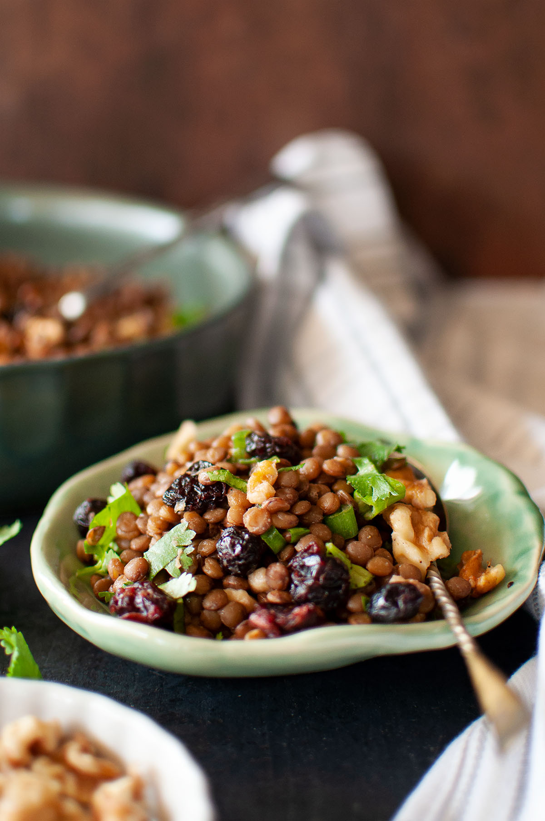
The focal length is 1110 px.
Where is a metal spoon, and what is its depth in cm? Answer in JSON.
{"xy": [473, 657], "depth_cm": 26.0}
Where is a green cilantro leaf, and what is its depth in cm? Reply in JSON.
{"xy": [111, 519], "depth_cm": 31.8}
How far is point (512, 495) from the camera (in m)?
0.319
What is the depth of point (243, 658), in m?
0.267
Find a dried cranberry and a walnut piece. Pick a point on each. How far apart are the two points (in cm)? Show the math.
Dried cranberry: at (285, 618), depth ≈ 28.1 cm
Walnut piece: at (416, 535), depth ≈ 30.6 cm
Gap in the image plane ≈ 4.1 cm
Depth gap = 30.6 - 28.1 = 2.5 cm
Distance = √(gap in the image plane² + depth gap²) = √(4.1² + 2.5²) = 4.8 cm
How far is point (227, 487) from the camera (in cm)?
31.2
